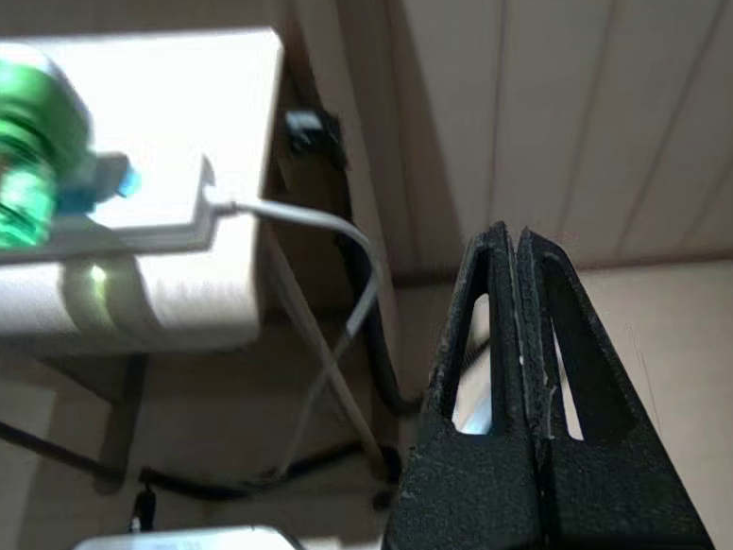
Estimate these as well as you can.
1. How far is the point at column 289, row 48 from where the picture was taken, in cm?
About 49.7 centimetres
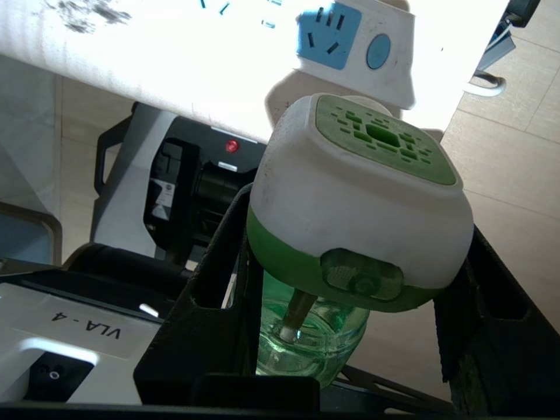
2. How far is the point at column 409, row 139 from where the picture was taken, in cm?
About 10.4 centimetres
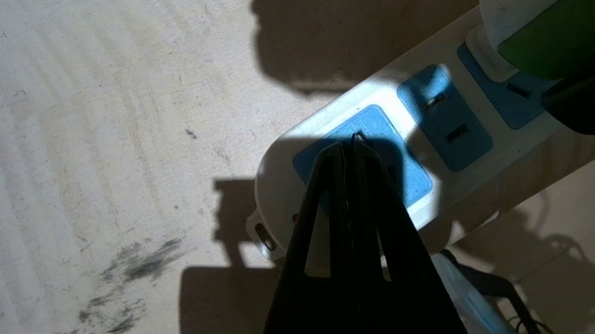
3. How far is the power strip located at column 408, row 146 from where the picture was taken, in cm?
About 14.3 centimetres
